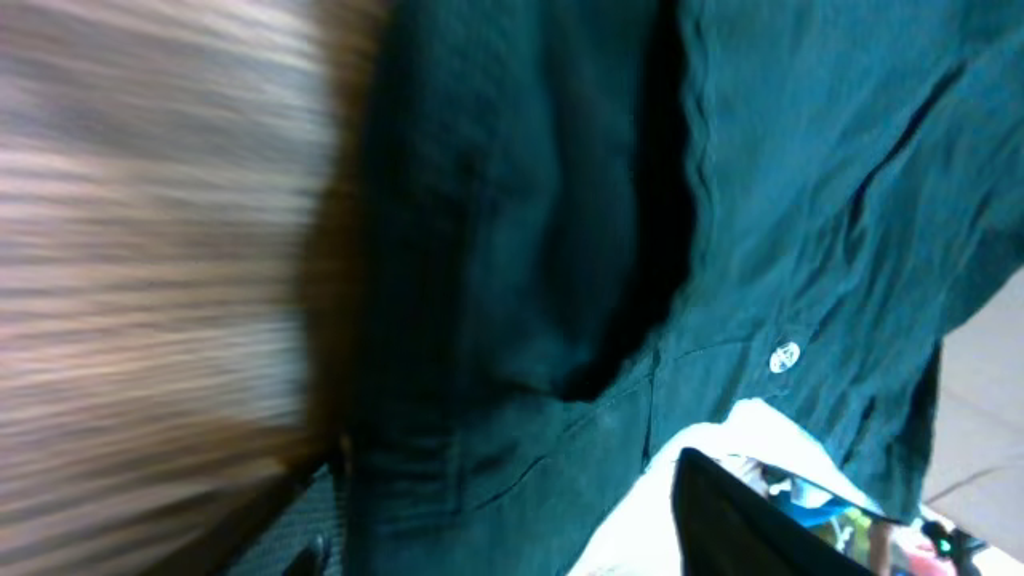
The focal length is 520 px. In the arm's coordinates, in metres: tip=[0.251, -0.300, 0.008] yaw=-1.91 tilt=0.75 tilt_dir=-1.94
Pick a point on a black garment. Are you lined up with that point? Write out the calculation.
Black garment: pixel (695, 183)
Going straight down, the gripper lands at: (444, 418)
Gap right in the image: about 0.084 m
Gap up in the image: about 0.036 m
Image right, in the arm's axes = (cos(yaw), sin(yaw)) = (cos(-1.91), sin(-1.91)) = (-0.333, -0.943)
Image up, in the arm's axes = (-sin(yaw), cos(yaw)) = (0.943, -0.333)
Move = gap right * image right + gap up * image up = 0.084 * (-0.333, -0.943) + 0.036 * (0.943, -0.333) = (0.006, -0.091) m
New position = tip + move = (0.251, -0.300) + (0.006, -0.091) = (0.257, -0.391) m
Length of the move = sqrt(0.006^2 + (-0.091)^2) = 0.091 m
Lined up (within 0.02 m)? 0.091 >= 0.02, so no
